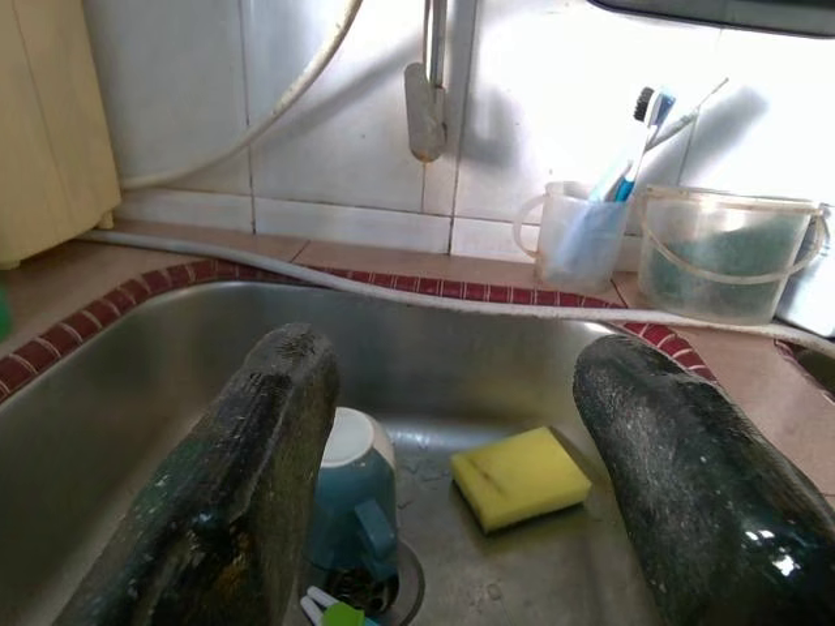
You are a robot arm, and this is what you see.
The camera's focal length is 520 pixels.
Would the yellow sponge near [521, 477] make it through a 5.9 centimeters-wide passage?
nope
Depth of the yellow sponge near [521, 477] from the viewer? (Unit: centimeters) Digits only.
42.5
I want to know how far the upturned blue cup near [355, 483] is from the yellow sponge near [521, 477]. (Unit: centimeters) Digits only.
15.5
